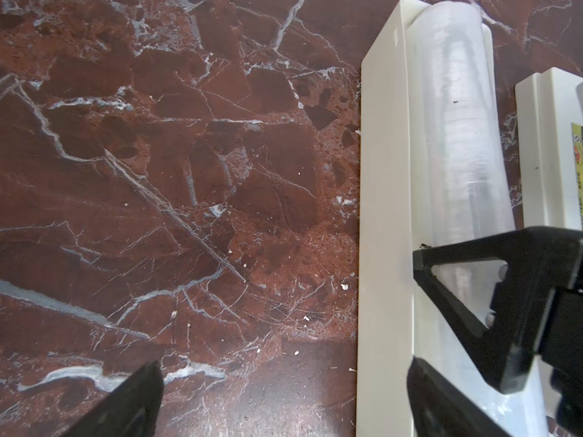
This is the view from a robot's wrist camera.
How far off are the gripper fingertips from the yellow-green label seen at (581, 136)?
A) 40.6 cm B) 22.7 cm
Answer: A
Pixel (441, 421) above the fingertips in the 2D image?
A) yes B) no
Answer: B
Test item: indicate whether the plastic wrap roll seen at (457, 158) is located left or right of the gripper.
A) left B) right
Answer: B
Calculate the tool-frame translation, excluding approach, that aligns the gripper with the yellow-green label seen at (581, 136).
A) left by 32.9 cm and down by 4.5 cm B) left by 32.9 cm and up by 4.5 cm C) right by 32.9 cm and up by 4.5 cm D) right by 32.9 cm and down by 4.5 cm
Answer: C
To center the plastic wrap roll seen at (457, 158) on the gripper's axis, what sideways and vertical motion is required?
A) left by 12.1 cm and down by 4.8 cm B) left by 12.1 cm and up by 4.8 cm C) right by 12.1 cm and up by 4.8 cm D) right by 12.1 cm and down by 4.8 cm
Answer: C
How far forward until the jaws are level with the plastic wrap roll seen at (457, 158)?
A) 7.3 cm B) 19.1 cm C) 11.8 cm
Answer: C
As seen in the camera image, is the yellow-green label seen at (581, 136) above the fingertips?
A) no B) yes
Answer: B
